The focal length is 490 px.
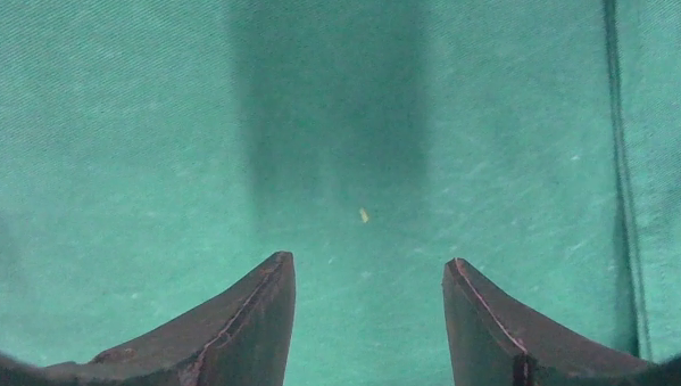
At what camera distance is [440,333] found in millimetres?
205

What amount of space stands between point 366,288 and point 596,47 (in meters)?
0.117

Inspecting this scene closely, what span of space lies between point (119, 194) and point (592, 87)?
160 mm

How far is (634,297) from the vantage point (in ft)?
0.649

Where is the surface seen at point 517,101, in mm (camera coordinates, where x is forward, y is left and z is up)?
(157, -58, 30)

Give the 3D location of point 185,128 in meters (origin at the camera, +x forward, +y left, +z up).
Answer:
(0.159, 0.048, 0.020)

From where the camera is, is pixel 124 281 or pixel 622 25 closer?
pixel 622 25

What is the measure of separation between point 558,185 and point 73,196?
167 mm

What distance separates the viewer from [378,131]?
162 mm

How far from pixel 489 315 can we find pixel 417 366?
0.133 meters

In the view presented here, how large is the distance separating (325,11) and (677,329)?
20.3 cm

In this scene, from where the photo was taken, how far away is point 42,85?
0.152 m

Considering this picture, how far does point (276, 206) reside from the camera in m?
0.174

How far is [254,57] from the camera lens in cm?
15.0

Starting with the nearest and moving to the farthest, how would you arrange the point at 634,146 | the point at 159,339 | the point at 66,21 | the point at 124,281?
the point at 159,339 → the point at 66,21 → the point at 634,146 → the point at 124,281

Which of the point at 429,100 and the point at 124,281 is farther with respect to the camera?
the point at 124,281

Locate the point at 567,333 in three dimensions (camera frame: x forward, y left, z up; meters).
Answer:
(0.084, -0.041, -0.025)

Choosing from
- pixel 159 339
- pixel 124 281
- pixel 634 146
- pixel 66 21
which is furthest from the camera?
pixel 124 281

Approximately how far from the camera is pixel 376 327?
203 mm

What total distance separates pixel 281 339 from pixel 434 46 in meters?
0.096

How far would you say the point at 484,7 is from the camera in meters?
0.144

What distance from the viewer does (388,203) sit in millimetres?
174
